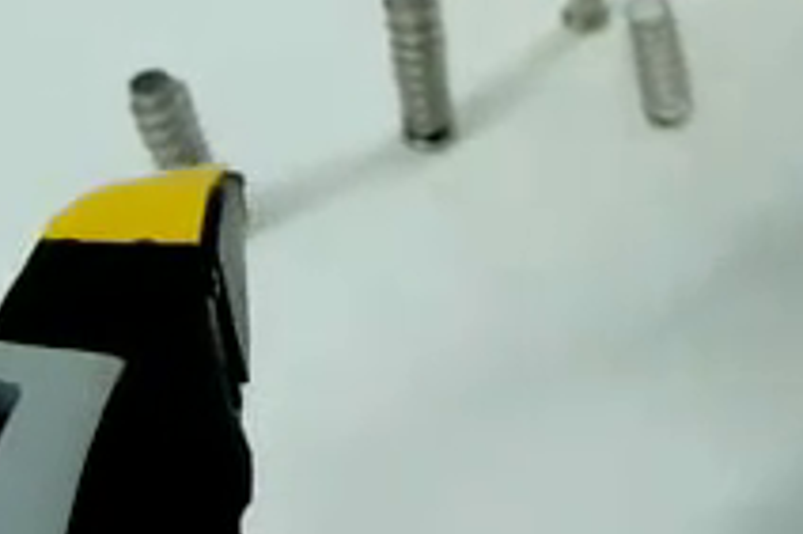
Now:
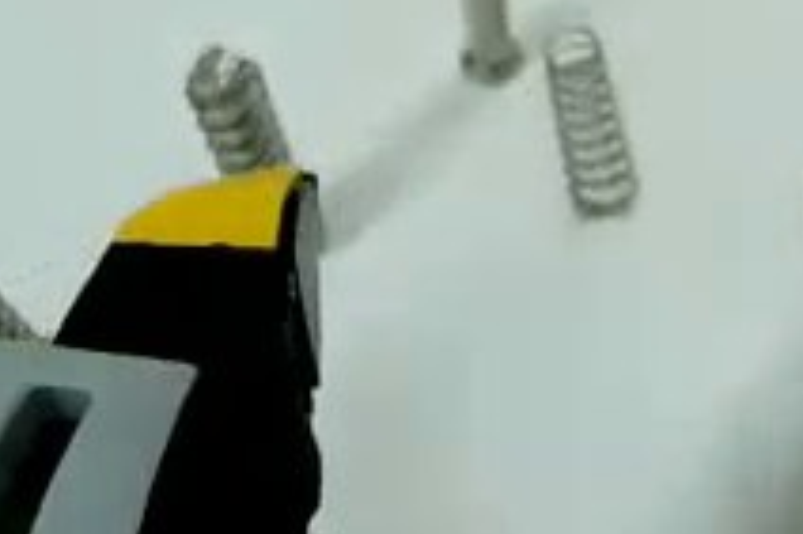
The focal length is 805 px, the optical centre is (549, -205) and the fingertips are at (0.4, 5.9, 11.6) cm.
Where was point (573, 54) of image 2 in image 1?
[649, 15]
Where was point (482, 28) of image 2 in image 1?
out of view
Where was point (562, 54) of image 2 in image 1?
[640, 14]
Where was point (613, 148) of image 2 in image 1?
[677, 78]
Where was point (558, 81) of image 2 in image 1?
[638, 33]
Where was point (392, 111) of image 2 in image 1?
[508, 47]
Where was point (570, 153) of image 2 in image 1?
[645, 80]
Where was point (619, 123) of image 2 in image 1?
[683, 65]
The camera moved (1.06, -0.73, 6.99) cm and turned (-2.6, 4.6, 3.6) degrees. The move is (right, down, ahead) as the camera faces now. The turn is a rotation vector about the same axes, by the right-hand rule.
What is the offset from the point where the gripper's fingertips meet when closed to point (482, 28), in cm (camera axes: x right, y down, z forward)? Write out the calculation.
In image 1: out of view, so can't triangulate
Depth by eye ≈ 20.0 cm
Right of the camera ≈ -1.7 cm
Down from the camera ≈ 6.0 cm
Offset = (right, down, depth) − fingertips = (-1.7, 6.0, 20.0) − (0.4, 5.9, 11.6) = (-2.1, 0.1, 8.4) cm
Would closing now pinch that exact spot? no
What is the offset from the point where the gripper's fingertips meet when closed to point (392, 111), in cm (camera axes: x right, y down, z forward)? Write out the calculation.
In image 1: (508, 47)
Lens distortion: too large to triangulate
Depth by eye ≈ 19.5 cm
Right of the camera ≈ -4.1 cm
Down from the camera ≈ 8.2 cm
Offset = (right, down, depth) − fingertips = (-4.1, 8.2, 19.5) − (0.4, 5.9, 11.6) = (-4.5, 2.3, 7.9) cm
Would closing now pinch that exact spot? no
